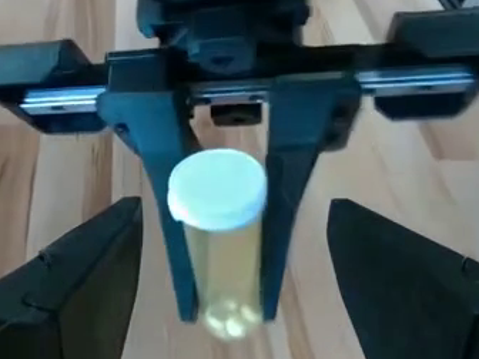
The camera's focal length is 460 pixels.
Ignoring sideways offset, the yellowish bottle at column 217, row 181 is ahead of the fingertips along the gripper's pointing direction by 0.7 in.
